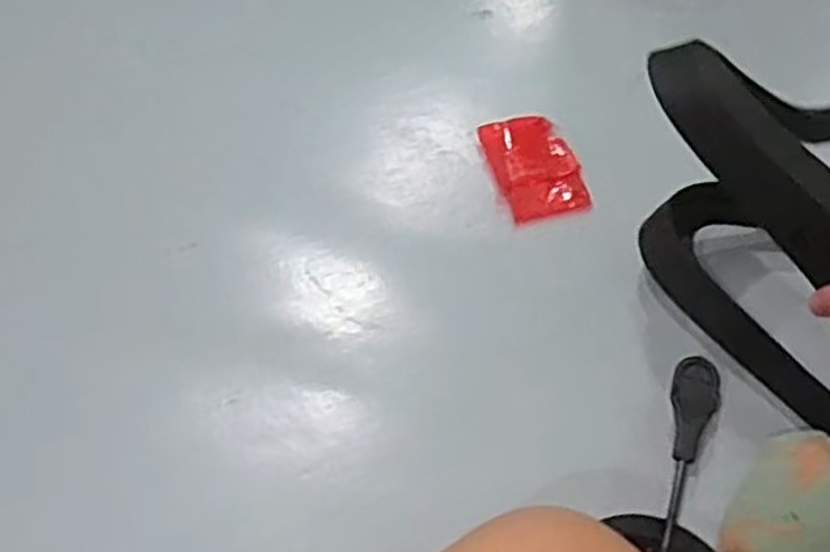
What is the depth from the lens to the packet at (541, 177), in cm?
71.6
